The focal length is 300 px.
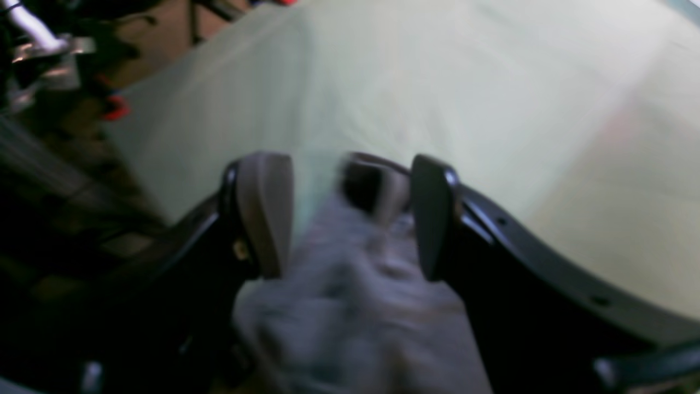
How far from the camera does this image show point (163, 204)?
0.329 metres

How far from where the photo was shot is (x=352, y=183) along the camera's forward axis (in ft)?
0.964

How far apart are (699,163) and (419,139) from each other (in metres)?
0.234

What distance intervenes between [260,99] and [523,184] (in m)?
0.312

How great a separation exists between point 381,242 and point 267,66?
0.979ft

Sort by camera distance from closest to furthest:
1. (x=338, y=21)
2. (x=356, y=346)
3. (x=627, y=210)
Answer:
(x=356, y=346) → (x=627, y=210) → (x=338, y=21)

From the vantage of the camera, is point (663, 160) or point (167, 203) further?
point (167, 203)

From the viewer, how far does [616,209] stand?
0.240 m

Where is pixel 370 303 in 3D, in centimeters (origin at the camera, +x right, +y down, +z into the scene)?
(1.3, 7.4, 20.9)

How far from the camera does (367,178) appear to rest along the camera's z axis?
291 mm

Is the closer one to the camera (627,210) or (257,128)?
(627,210)

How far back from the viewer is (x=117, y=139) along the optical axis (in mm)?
388

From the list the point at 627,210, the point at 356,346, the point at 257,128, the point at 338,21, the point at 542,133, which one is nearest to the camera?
the point at 356,346

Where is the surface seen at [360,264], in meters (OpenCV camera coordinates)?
(0.008, 0.056, 0.251)

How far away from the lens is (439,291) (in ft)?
0.756

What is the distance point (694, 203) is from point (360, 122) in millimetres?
293

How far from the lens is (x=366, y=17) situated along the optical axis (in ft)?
1.391

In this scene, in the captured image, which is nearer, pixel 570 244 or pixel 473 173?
pixel 570 244

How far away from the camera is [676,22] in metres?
0.324

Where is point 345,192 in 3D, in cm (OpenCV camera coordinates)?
(-0.6, -0.5, 29.1)

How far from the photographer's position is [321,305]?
0.236m

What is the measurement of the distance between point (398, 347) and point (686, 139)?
1.018 feet

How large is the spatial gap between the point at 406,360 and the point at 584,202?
0.194 m
